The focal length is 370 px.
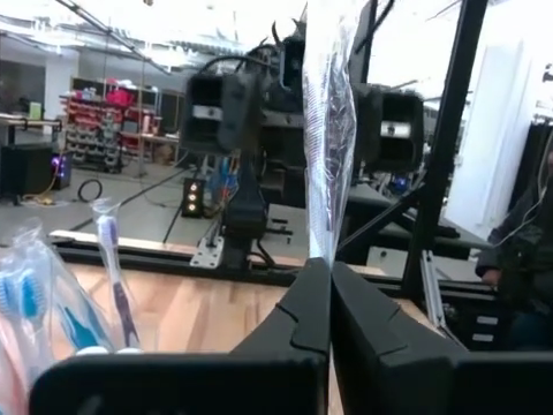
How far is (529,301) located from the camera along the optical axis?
2.644 feet

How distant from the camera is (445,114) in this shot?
26.05 inches

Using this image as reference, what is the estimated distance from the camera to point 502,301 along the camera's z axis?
786 millimetres

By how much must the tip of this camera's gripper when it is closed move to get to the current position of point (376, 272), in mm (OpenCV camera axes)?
(224, 136, 773)

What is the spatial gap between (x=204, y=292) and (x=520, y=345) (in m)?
0.717

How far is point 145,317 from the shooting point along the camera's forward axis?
56.0 cm

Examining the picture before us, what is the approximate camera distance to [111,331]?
0.353 metres

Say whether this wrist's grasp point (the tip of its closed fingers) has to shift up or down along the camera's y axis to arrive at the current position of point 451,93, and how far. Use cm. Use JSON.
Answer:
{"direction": "up", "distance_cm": 22.2}

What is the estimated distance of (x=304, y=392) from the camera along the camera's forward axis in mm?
36

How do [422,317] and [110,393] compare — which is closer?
[110,393]

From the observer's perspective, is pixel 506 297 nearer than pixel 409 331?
No

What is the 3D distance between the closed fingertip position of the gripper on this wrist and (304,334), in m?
0.046

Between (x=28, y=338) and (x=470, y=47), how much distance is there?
2.365 feet

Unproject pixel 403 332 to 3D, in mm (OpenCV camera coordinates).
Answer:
(22, 22, 64)

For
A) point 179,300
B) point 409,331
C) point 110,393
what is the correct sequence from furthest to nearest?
point 179,300 → point 409,331 → point 110,393

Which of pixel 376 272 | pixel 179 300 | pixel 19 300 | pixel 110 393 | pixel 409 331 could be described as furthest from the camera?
pixel 376 272

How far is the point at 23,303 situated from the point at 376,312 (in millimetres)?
246

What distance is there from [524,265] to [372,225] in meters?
0.369

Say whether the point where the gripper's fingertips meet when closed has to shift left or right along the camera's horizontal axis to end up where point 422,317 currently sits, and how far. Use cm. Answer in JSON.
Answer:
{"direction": "right", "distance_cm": 26.3}

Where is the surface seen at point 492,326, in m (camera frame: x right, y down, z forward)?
(0.475, 0.262, 0.792)

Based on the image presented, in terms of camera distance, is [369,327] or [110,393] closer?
[110,393]

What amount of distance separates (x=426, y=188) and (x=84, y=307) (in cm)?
60.0

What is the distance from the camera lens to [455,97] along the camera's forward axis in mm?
652

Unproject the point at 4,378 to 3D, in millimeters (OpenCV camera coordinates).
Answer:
(-167, 105, 233)

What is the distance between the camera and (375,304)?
7.6 centimetres

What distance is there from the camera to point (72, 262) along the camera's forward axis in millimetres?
709

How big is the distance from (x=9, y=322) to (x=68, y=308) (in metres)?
0.077
